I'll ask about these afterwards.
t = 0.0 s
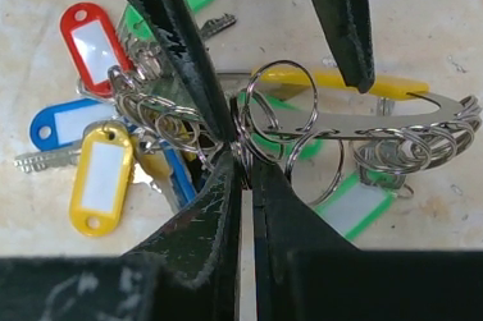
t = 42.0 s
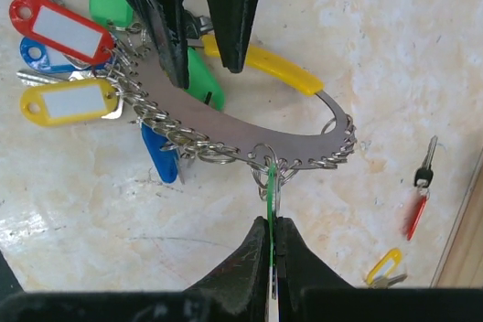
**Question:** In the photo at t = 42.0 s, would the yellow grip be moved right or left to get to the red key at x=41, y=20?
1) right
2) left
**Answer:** 2) left

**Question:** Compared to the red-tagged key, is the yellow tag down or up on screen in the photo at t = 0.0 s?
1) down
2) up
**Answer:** 1) down

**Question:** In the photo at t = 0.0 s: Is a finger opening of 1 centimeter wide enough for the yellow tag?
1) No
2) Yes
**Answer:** 1) No

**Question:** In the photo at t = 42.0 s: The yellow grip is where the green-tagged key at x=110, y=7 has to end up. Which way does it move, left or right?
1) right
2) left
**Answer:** 1) right

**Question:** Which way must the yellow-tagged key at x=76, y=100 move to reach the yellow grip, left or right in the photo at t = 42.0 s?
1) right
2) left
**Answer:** 1) right

